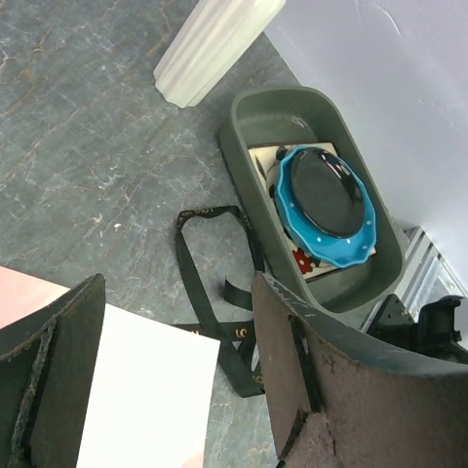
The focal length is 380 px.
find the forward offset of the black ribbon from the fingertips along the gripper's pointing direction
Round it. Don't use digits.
Ten centimetres.

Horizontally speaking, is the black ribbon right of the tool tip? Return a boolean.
True

